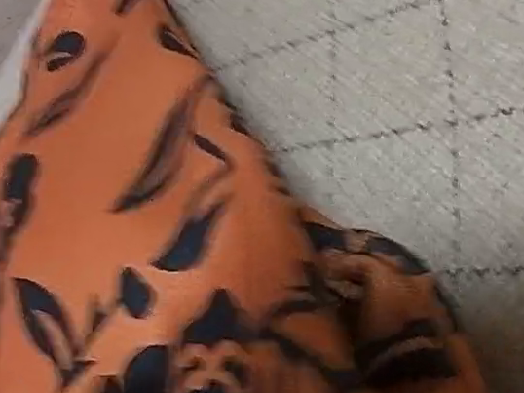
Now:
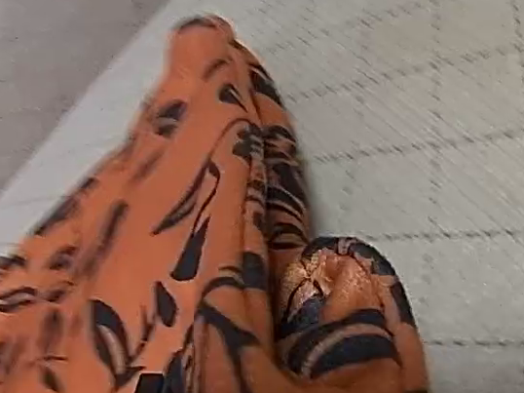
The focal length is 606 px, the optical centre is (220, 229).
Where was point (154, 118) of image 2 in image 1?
[43, 53]
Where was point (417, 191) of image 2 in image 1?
[312, 90]
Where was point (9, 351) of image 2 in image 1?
out of view
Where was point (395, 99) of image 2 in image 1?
out of view
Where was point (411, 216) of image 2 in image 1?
[307, 120]
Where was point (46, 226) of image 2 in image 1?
out of view
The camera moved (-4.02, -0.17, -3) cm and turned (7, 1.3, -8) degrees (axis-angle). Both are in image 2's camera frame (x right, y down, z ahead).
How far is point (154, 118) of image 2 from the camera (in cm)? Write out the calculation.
Same point in image 1: (43, 53)
Lens distortion: too large to triangulate
Depth ≈ 27.3 cm
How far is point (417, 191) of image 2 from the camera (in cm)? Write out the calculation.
Same point in image 1: (312, 90)
Lens distortion: too large to triangulate
Depth ≈ 19.2 cm
